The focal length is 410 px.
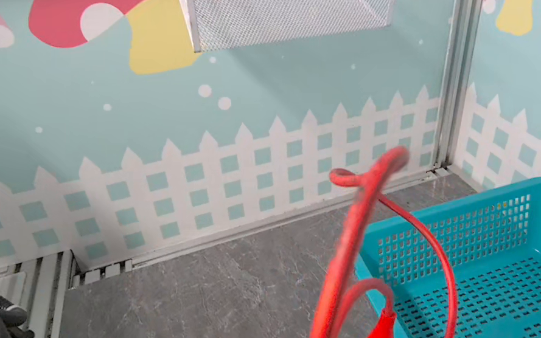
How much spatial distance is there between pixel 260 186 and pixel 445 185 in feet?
1.149

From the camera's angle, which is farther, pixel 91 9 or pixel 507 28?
pixel 507 28

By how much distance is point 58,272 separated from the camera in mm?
673

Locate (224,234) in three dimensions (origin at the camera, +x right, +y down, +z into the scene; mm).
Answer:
(-77, 108, 743)

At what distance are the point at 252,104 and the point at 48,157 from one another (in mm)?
307

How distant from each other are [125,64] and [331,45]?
1.042ft

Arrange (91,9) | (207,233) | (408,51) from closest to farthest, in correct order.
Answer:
1. (91,9)
2. (408,51)
3. (207,233)

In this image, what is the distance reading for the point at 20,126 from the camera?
596 millimetres

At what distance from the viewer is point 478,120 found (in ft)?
2.450

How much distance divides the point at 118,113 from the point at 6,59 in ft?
0.473

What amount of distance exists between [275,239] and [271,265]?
5.4cm

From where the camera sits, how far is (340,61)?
687mm

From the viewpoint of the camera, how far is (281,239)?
683 mm

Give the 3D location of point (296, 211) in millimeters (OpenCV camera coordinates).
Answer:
(52, 74, 772)

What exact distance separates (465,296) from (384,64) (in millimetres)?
387

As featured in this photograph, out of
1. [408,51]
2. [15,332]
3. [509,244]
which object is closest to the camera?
[15,332]

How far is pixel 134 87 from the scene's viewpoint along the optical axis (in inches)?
24.13

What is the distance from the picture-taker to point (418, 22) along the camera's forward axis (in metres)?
0.694

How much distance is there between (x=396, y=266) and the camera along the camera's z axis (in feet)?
1.810

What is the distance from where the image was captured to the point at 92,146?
638 millimetres

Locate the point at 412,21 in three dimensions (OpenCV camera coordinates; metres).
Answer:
(0.251, -0.242, 0.690)

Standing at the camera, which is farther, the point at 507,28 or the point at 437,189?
the point at 437,189
